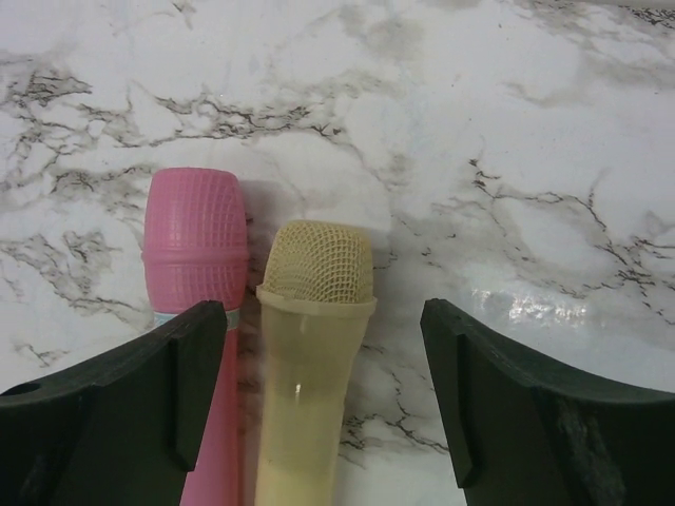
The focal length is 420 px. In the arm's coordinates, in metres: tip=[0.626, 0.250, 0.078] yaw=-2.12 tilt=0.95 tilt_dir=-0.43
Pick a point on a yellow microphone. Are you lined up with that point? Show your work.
Yellow microphone: at (314, 292)
Where the gripper would land if lowered vertically: (325, 309)
Gap right in the picture ≈ -0.004 m
Gap up in the picture ≈ 0.007 m
Picture right, in the arm's axes = (cos(yaw), sin(yaw)) = (cos(-2.12), sin(-2.12)) = (-0.522, -0.853)
Picture up, in the arm's axes = (-sin(yaw), cos(yaw)) = (0.853, -0.522)
Move = gap right · picture right + gap up · picture up = -0.004 · (-0.522, -0.853) + 0.007 · (0.853, -0.522) = (0.008, 0.000) m
New position = tip + move = (0.626, 0.250) + (0.008, 0.000) = (0.634, 0.250) m
Length of the move = √(0.008² + 0.000²) = 0.008 m
Lined up (within 0.02 m)? 0.008 < 0.02, so yes
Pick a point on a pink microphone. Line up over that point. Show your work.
Pink microphone: at (195, 253)
Where the gripper would land if lowered vertically: (325, 309)
Gap right in the picture ≈ -0.054 m
Gap up in the picture ≈ 0.022 m
Picture right, in the arm's axes = (cos(yaw), sin(yaw)) = (cos(-2.12), sin(-2.12)) = (-0.522, -0.853)
Picture up, in the arm's axes = (-sin(yaw), cos(yaw)) = (0.853, -0.522)
Move = gap right · picture right + gap up · picture up = -0.054 · (-0.522, -0.853) + 0.022 · (0.853, -0.522) = (0.047, 0.035) m
New position = tip + move = (0.626, 0.250) + (0.047, 0.035) = (0.673, 0.285) m
Length of the move = √(0.047² + 0.035²) = 0.059 m
Lined up to begin with (within 0.02 m)? 0.059 ≥ 0.02, so no
